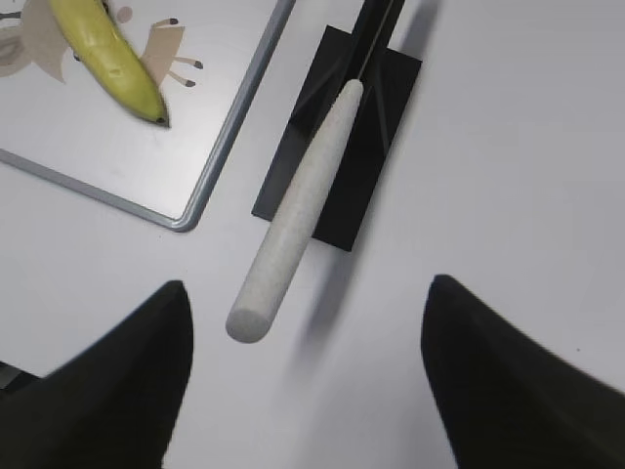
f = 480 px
<question>How broad is the handle? Round it.</question>
<answer>2 cm.</answer>
<question>Looking at this picture, how long is the handle? Round it.</question>
<answer>13 cm.</answer>
<question>I need the actual distance from the handle located at (278, 256) to the banana located at (88, 28), not the on-screen one. Round it.</question>
<answer>23 cm.</answer>
<question>At what distance from the camera does the handle appear? Round it.</question>
<answer>20 cm.</answer>
